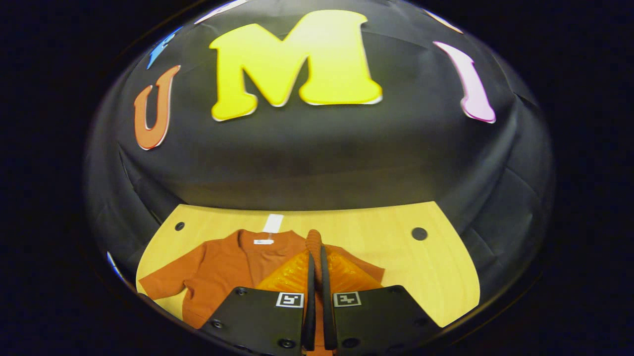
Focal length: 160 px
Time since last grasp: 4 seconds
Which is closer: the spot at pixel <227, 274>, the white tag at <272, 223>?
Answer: the spot at pixel <227, 274>
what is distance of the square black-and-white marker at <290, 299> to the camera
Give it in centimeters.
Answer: 5.6 cm
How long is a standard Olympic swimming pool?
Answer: 50 meters
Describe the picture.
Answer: A wrist or gripper camera view shows a black two-fingered gripper over an orange-brown garment on a pale wooden table, with large colorful letters on a black background beyond it.
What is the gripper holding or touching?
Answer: It seems to be touching or pinching part of the orange-brown garment between its fingers.
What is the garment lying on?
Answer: The garment is lying on the pale wooden table.
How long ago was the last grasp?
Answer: The last grasp was 4 seconds ago.
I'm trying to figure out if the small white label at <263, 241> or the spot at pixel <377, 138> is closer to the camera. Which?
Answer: the spot at pixel <377, 138>
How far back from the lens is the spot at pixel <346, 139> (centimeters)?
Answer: 32.0 cm
